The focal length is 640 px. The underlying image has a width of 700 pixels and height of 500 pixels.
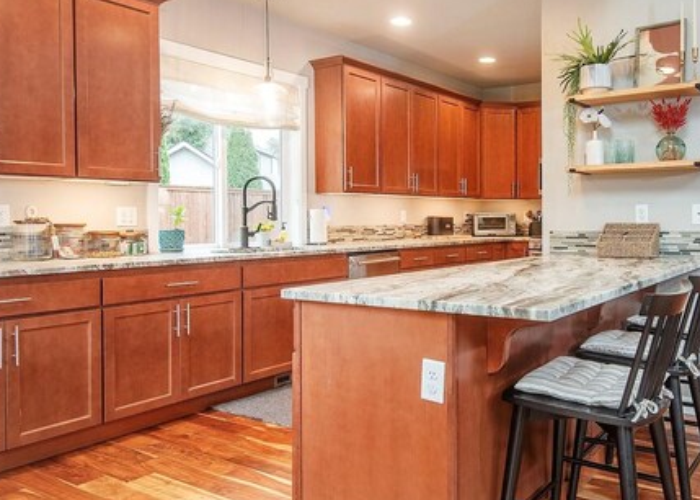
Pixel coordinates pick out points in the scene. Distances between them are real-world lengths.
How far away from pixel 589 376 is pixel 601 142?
2042mm

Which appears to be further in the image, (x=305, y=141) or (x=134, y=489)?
(x=305, y=141)

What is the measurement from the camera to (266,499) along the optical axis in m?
2.55

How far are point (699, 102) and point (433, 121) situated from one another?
2942 mm

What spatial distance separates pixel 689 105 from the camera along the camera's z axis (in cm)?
341

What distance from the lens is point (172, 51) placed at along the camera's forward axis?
13.7ft

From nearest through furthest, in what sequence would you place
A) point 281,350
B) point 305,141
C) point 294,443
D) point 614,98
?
point 294,443 < point 614,98 < point 281,350 < point 305,141

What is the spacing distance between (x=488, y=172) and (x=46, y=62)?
4667 mm

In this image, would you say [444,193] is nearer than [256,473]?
No

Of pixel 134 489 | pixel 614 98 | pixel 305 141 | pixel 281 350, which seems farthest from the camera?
pixel 305 141

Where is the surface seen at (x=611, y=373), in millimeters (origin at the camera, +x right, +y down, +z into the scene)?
(823, 388, 1960)

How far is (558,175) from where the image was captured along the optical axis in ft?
12.7

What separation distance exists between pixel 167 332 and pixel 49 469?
0.83m

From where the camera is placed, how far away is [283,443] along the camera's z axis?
10.4 feet

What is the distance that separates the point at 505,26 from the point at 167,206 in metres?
2.95

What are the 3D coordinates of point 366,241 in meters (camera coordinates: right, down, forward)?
(0.15, -0.08, 5.71)

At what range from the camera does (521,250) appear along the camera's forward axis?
6561 millimetres

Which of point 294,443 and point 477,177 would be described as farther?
point 477,177

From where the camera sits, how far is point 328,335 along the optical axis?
199 cm

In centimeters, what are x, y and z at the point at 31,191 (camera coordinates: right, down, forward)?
(-165, -30, 347)

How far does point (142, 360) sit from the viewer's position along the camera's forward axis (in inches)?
132

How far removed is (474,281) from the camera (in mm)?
2141

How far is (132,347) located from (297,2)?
8.67 ft
